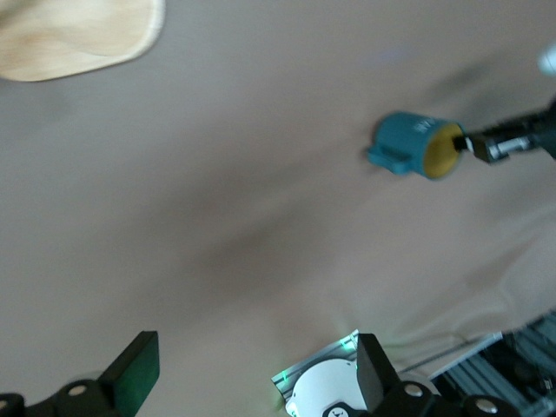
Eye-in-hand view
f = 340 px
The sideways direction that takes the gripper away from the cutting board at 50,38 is right.
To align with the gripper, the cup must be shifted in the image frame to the left.
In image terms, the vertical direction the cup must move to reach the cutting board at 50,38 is up.
